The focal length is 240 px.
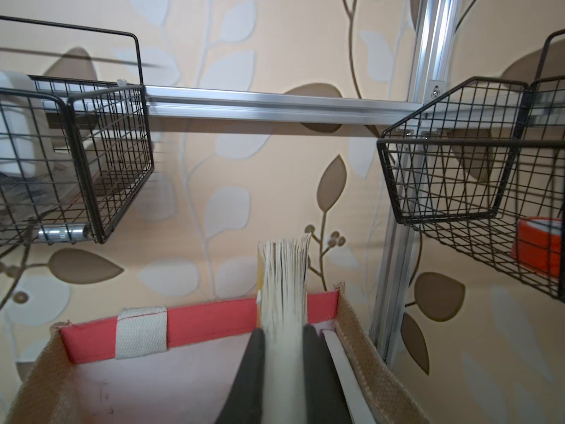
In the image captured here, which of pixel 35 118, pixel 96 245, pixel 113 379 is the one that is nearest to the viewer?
pixel 35 118

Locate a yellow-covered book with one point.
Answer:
(285, 279)

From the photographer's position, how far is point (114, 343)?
0.674 ft

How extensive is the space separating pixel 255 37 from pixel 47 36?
22.6 cm

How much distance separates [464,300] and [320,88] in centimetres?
33.0

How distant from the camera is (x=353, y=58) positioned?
12.80 inches

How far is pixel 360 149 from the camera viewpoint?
1.200 ft

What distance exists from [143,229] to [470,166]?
0.428 metres

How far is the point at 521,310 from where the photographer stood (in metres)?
0.257

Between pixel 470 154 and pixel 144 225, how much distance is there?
43.1cm

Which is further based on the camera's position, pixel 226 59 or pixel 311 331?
pixel 226 59

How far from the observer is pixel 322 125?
0.342 meters

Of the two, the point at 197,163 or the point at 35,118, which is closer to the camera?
the point at 35,118

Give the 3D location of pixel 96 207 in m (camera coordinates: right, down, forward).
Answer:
(-0.121, -0.003, 0.151)

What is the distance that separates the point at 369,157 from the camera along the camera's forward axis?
373 millimetres

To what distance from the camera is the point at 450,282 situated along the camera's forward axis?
0.344 metres

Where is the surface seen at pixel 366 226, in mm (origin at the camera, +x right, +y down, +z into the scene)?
(143, 22, 407)

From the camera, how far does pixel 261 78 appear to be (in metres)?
0.307

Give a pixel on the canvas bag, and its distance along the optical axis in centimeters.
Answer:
[189, 319], 21.9 centimeters
